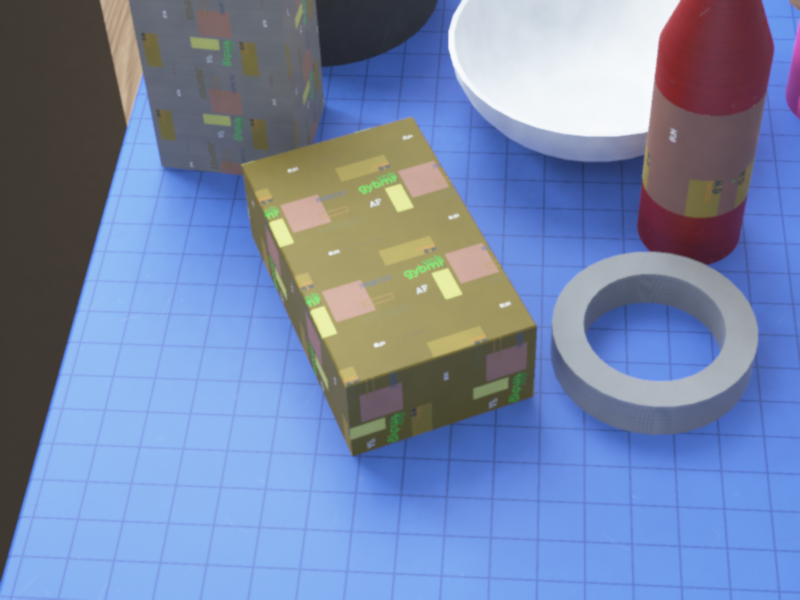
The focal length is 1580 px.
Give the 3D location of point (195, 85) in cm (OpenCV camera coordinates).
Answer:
(-11.9, -12.5, 92.0)

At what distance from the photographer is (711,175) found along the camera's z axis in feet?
2.802

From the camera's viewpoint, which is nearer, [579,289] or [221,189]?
[579,289]

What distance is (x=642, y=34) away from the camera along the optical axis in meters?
1.021

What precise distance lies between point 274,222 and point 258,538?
0.174 metres

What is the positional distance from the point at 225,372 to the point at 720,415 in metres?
0.268

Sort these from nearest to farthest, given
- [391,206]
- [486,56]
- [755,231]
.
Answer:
[391,206], [755,231], [486,56]

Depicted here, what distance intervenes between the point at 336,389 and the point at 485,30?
1.003ft

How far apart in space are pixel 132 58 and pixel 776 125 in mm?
1628

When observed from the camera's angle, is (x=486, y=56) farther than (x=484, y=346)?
Yes

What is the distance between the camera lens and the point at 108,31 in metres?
2.500

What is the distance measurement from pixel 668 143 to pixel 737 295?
91 mm

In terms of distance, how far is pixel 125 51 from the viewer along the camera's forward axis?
246.6 cm

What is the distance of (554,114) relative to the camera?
99.2 centimetres

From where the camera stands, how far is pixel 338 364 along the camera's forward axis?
2.595 feet

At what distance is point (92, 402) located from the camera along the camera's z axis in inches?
33.69

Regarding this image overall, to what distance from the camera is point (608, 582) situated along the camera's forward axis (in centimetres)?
77.1

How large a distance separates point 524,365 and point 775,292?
167 mm

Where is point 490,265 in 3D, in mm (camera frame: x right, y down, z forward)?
(48, -18, 833)

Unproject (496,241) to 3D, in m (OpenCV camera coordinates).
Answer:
(0.057, -0.034, 0.926)

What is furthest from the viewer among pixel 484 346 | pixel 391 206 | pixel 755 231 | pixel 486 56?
pixel 486 56

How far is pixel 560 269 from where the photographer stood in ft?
2.985

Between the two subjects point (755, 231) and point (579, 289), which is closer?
point (579, 289)
